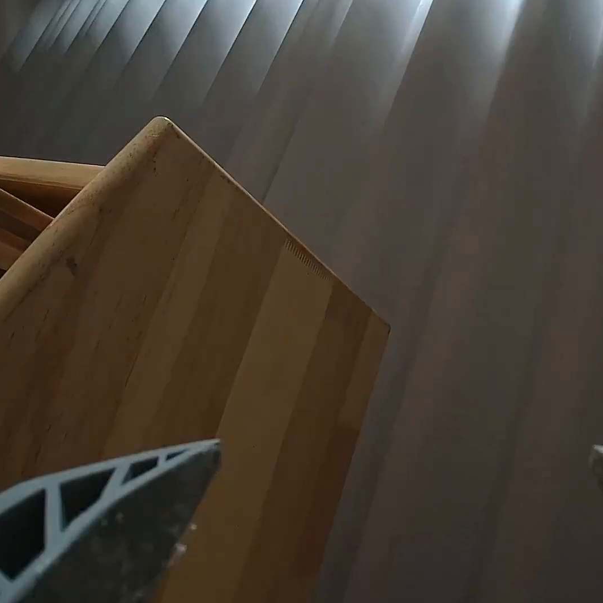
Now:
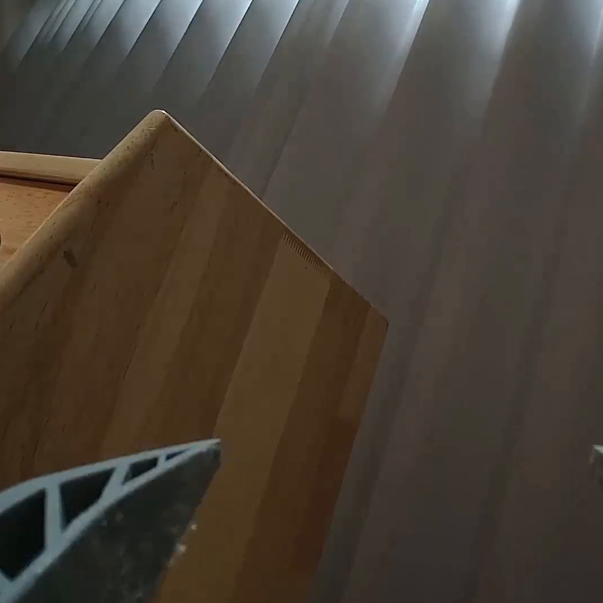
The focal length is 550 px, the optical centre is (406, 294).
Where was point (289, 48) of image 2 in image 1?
[290, 54]
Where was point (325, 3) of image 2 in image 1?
[326, 7]
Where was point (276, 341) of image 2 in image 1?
[278, 347]
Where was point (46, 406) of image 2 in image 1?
[47, 414]
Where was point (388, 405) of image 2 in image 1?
[389, 409]
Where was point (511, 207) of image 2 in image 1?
[513, 211]
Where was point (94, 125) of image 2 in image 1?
[96, 131]
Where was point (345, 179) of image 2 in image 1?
[346, 182]
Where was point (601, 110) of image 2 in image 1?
out of view
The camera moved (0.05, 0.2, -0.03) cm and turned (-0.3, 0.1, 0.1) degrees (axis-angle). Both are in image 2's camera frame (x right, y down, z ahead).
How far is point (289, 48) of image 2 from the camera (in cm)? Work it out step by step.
Same point in image 1: (290, 54)
Lens distortion: small
Without the rotation = (290, 54) rotated by (0.3, -0.1, -0.1) degrees = (288, 51)
Disparity in y = 51 - 48 = 3 px, too small to triangulate
Depth ≈ 144.1 cm
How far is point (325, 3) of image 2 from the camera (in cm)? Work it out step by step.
Same point in image 1: (326, 7)
Lens distortion: too large to triangulate
Depth ≈ 146.6 cm
